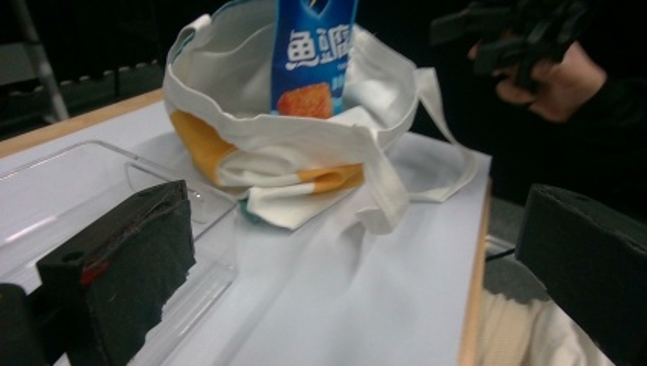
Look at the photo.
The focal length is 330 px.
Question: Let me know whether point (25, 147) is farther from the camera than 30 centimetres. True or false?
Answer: true

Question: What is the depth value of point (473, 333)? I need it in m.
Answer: 0.262 metres

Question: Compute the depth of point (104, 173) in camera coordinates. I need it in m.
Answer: 0.298 metres

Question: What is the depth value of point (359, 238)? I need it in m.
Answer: 0.330 metres

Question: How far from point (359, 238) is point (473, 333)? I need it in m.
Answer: 0.126 metres

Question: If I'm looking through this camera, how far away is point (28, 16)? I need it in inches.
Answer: 53.4 inches

